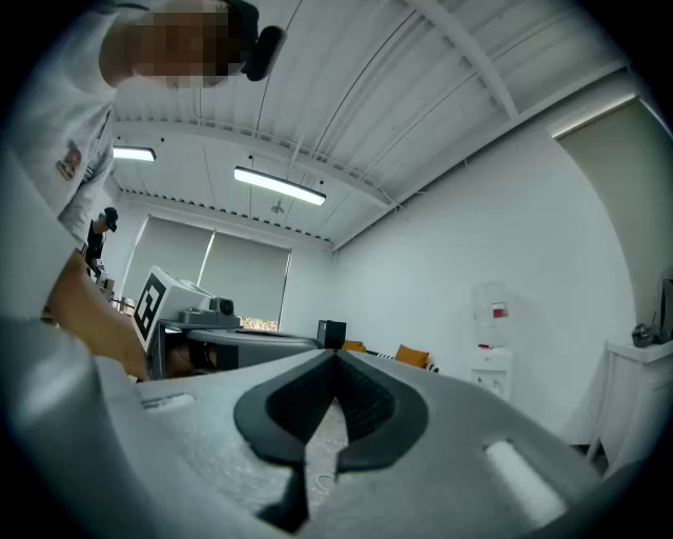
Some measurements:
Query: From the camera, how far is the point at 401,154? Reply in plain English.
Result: As far as I can tell, the point at 401,154 is 1.62 metres from the camera.
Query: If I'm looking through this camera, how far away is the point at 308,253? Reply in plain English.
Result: Measured from the camera, the point at 308,253 is 3.70 metres away.
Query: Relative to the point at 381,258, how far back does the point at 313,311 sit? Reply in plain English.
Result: Compared with the point at 381,258, the point at 313,311 is farther from the lens by 0.91 metres.
